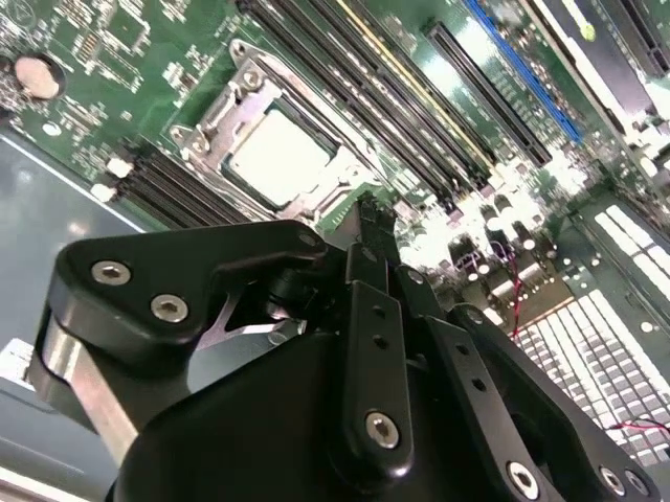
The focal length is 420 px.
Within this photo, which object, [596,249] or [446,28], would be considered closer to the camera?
[446,28]

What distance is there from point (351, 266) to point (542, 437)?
5.9 cm

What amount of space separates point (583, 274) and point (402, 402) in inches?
7.91

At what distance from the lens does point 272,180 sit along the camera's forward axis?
0.737 feet

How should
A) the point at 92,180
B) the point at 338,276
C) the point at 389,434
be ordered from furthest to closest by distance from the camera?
the point at 92,180, the point at 338,276, the point at 389,434

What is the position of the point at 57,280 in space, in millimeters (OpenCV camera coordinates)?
(-47, 6, 70)

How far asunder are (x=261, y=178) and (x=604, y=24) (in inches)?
6.29

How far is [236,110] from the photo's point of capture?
20.6cm

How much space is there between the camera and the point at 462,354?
0.311 ft

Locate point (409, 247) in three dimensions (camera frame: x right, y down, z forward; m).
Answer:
(0.046, 0.000, 0.250)

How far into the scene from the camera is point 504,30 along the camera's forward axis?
0.163 metres

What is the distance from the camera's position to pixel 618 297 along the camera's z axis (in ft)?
0.676

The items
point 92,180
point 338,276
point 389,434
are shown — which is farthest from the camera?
point 92,180

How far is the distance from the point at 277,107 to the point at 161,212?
3.88 inches

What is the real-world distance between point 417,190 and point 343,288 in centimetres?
14.3

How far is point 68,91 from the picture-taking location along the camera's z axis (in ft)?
0.690

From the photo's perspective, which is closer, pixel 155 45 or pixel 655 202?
pixel 655 202

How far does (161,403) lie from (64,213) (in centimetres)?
20.5

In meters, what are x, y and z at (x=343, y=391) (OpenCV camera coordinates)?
(0.002, 0.024, 0.069)

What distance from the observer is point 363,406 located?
6.7 cm

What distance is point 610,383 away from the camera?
0.621 ft

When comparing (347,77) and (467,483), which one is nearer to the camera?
(467,483)

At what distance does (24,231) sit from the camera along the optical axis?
24.7 centimetres
